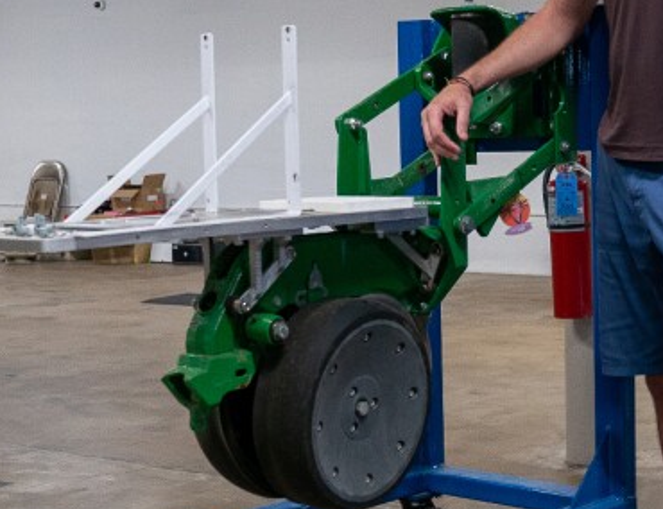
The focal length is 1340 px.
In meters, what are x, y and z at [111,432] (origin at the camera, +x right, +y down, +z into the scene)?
(-0.78, 0.63, 4.83)

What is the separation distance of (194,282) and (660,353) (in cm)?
812

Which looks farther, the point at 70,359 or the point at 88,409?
the point at 70,359

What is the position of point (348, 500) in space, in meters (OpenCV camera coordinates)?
(0.03, 0.42, 2.28)

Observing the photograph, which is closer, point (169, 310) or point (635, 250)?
point (635, 250)

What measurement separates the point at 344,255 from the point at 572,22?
59cm

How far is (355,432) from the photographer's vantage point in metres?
2.28

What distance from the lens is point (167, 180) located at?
12.5 metres

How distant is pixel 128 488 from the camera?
400cm

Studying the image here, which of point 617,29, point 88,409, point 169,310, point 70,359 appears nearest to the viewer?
point 617,29

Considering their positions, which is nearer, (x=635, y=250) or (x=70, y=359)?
(x=635, y=250)

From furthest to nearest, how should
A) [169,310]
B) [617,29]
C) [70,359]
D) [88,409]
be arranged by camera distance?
[169,310], [70,359], [88,409], [617,29]

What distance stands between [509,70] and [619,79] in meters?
0.31

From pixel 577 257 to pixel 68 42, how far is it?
34.8ft

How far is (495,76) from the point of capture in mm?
2389

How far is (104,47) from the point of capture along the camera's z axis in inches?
514

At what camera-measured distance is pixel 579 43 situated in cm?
251

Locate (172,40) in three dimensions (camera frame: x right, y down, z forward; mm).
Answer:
(-1477, -2002, 12524)

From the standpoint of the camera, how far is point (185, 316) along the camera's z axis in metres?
8.11

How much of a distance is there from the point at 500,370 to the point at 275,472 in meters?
3.90

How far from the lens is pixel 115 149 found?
42.7ft

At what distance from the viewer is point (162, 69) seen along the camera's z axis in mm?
12615

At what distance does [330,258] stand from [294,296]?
11 centimetres
